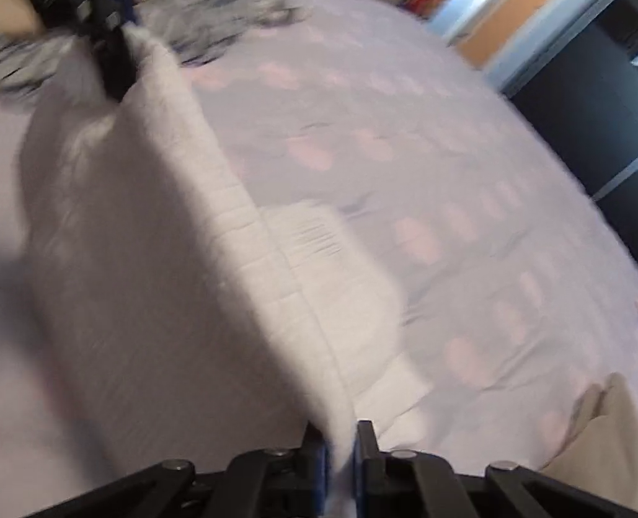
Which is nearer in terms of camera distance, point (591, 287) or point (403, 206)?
point (403, 206)

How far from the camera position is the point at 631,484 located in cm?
45.7

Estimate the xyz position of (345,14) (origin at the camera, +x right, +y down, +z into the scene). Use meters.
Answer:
(0.061, -0.668, 1.132)

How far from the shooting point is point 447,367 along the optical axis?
495mm

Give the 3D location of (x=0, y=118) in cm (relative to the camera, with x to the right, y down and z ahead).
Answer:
(-32.0, -15.3, 37.2)

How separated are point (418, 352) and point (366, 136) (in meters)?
0.379

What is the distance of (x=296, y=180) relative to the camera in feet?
1.791

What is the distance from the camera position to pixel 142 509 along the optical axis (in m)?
0.063

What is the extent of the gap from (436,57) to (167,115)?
1.417 metres

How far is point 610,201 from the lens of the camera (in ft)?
7.215

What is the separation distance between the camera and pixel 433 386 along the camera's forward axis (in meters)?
0.465

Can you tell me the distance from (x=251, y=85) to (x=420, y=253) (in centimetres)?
33.5

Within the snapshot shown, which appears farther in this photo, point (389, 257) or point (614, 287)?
point (614, 287)

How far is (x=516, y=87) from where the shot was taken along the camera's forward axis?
7.969 feet

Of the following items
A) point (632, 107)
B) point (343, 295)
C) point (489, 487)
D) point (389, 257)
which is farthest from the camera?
point (632, 107)

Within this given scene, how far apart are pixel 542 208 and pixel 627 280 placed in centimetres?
46.0

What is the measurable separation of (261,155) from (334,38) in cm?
56.5

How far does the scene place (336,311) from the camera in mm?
452

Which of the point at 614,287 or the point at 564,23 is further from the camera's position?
the point at 564,23

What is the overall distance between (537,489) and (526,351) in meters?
0.606

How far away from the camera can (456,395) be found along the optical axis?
0.476 m

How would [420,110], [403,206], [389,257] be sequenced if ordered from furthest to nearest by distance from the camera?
[420,110] → [403,206] → [389,257]

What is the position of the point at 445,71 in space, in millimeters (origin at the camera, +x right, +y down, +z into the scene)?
(371, -577, 1289)
